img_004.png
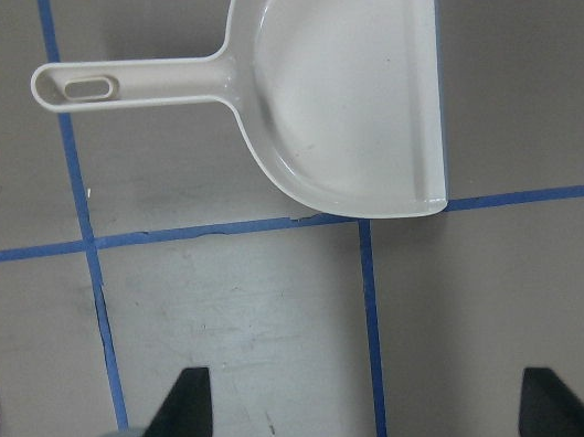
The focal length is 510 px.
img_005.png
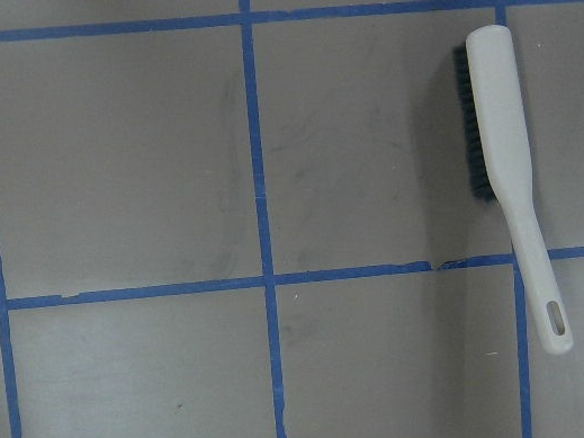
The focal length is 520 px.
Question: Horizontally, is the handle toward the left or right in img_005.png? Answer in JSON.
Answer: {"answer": "right"}

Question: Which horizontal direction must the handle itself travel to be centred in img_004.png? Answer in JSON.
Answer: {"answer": "right"}

